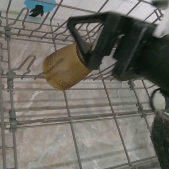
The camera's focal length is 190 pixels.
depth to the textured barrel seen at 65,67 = 0.31 meters
